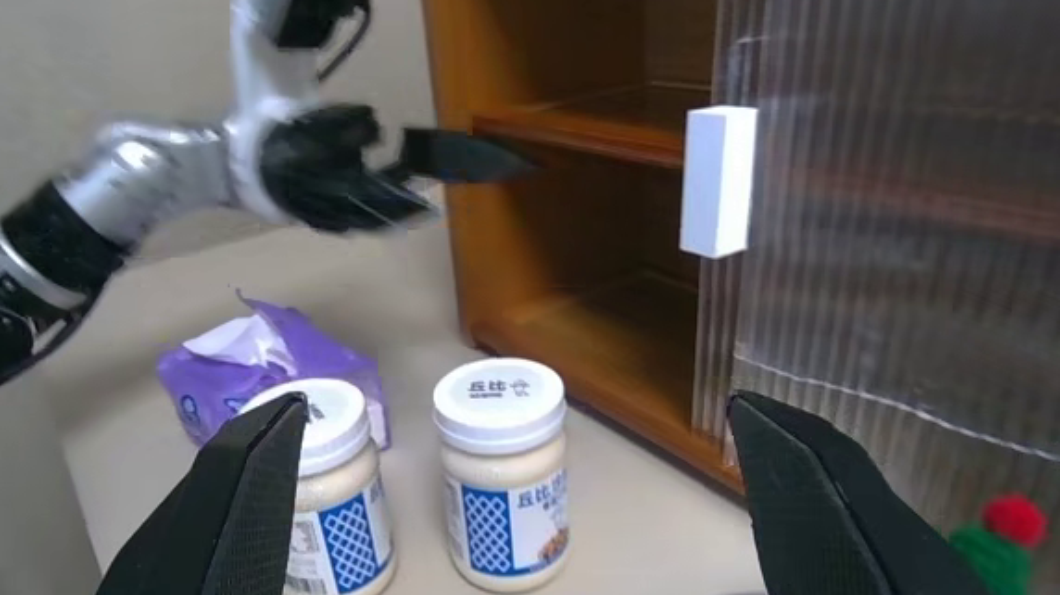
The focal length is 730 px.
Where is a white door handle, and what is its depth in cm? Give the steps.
Position in the image: (719, 182)
Edge pixels: (714, 258), (722, 107)
Span in pixels = sqrt((722 - 714)^2 + (258 - 107)^2) = 151 px
True span ≈ 5.7 cm
Distance from the camera = focal length * true span / span in pixels = 730 * 5.7 / 151 = 27.6 cm
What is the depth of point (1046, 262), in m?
0.22
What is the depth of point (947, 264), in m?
0.24
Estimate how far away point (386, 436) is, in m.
0.42
